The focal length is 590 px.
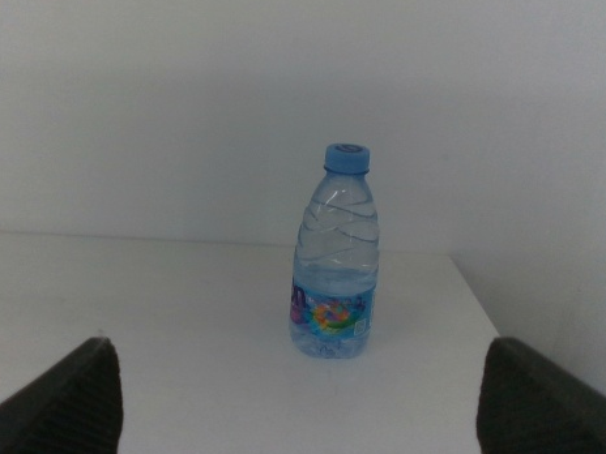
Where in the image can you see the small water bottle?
[334, 253]

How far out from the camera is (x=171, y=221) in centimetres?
64.7

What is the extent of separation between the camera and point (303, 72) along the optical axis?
0.590m

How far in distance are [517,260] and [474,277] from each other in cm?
5.1

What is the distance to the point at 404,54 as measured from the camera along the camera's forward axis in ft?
1.934

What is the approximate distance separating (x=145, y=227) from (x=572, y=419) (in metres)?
0.600

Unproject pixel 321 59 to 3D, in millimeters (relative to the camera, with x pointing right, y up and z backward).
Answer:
(19, 166, -586)

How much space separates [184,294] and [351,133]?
0.238m

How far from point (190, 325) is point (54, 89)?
0.912 feet

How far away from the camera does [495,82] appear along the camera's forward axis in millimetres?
606

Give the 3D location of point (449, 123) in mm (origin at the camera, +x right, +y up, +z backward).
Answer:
(151, 107, -621)

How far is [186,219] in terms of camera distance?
2.124 feet

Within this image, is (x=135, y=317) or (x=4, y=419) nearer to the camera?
(x=4, y=419)

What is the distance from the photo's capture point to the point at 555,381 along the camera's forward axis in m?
0.098

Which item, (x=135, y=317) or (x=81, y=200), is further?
(x=81, y=200)

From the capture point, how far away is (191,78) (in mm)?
585

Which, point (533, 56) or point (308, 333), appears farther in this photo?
point (533, 56)

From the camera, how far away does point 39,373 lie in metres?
0.428
